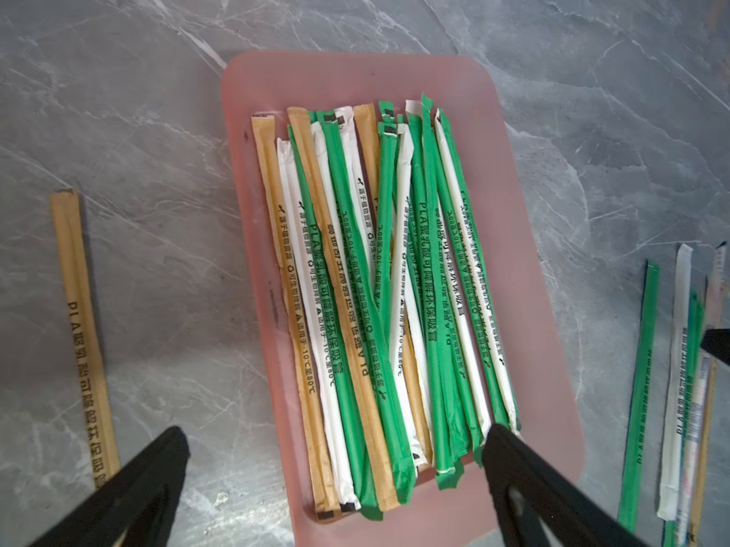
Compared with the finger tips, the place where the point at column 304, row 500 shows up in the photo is lower.
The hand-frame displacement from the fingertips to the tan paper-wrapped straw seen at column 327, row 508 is 0.7 cm left, 10.9 cm down and 3.8 cm forward.
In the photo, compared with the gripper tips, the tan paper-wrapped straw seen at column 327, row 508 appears lower.
